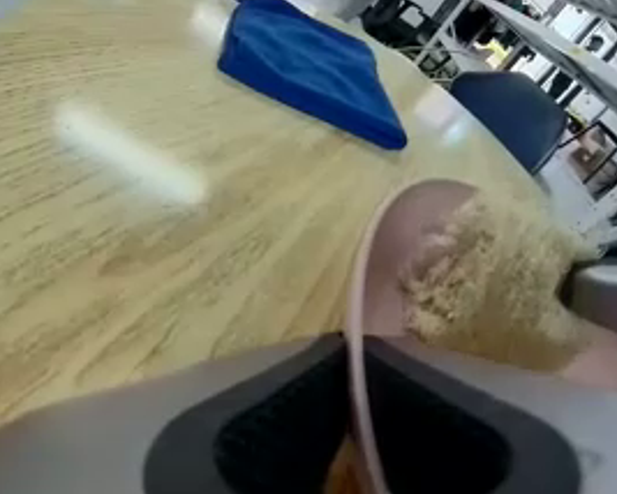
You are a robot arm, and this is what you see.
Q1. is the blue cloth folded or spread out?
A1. the blue cloth is folded.

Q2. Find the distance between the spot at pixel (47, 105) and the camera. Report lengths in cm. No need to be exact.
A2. Looks like 12 centimetres.

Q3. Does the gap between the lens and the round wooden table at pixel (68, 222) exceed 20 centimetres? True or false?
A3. false

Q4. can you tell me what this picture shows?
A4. a gripper holds the rim of a pinkish container with a tan, fluffy-looking material in it, over a wood-grain table with a blue cloth on it.

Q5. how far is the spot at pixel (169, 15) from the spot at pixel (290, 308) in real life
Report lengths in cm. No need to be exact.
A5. roughly 21 centimetres

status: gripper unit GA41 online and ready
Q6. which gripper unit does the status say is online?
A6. unit GA41

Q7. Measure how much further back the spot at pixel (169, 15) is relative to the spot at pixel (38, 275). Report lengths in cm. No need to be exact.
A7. Around 11 centimetres, I think.

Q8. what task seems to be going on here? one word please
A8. pouring

